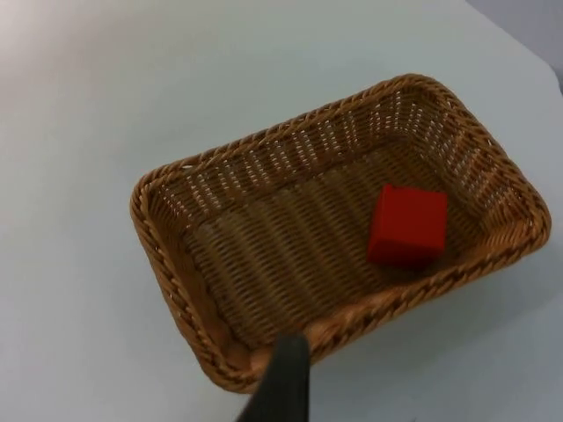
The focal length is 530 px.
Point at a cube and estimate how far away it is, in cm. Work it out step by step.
Position in the image: (407, 225)
Edges: (402, 267), (414, 187)
Span in the image = sqrt((414 - 402)**2 + (267 - 187)**2) = 81 px
Physical span ~ 6.6 cm
Depth = focal length * physical span / span in the image = 530 * 6.6 / 81 = 43.2 cm
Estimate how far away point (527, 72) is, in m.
0.58
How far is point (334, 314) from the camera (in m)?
0.42
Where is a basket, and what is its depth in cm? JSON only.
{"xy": [177, 289], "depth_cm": 37.9}
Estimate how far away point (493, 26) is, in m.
0.61
